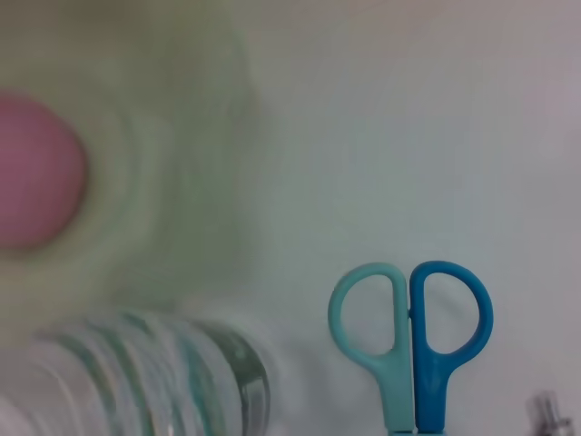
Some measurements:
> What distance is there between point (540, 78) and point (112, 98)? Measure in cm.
20.3 cm
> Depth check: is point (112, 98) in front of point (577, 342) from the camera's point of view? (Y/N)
N
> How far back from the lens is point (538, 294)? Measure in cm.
23.8 cm
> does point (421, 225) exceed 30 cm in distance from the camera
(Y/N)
N
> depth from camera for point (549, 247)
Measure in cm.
24.1 cm
